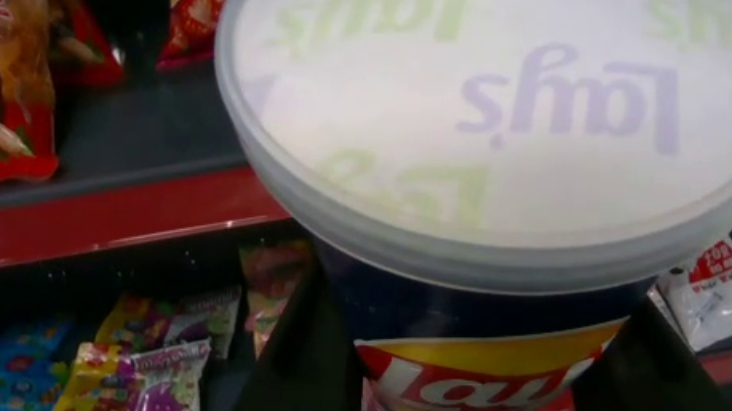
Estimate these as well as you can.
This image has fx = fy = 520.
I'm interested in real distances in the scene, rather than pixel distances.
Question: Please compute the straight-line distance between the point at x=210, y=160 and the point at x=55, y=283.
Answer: ~63.2 centimeters

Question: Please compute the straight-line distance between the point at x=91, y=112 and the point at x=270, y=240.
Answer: ~39.2 centimeters

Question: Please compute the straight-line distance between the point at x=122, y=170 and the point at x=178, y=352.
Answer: ~41.4 centimeters

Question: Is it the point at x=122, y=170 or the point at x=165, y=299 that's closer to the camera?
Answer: the point at x=122, y=170

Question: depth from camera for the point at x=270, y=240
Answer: ~82.6 centimeters

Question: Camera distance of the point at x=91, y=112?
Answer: ~46.6 centimeters

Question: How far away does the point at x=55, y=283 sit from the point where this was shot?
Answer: ~85.2 centimeters

